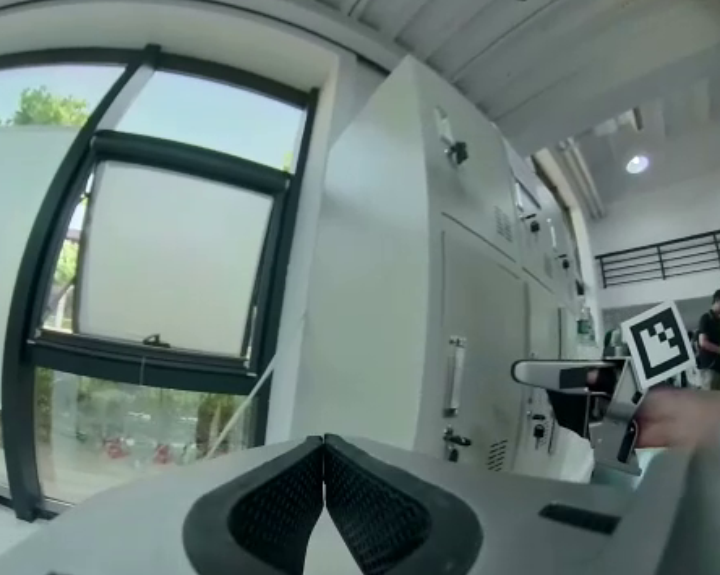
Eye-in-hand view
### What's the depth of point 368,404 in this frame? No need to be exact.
34 centimeters

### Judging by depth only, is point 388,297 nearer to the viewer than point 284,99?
Yes

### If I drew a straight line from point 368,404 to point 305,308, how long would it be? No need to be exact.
36 centimeters

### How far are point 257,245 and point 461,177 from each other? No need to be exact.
85 centimeters

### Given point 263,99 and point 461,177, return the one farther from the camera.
Point 263,99

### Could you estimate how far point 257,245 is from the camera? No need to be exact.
100 centimeters

